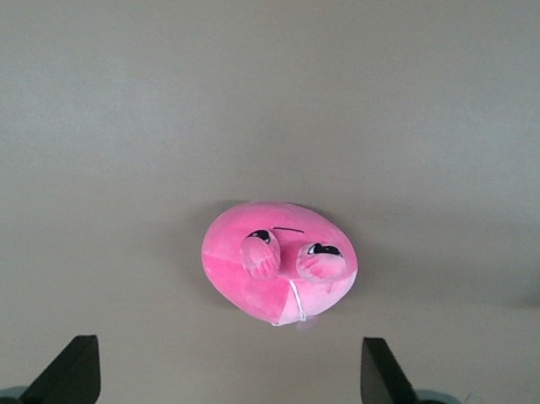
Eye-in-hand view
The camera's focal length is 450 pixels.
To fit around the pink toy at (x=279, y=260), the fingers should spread 16.7 centimeters.
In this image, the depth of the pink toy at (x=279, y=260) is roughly 45.6 centimeters.
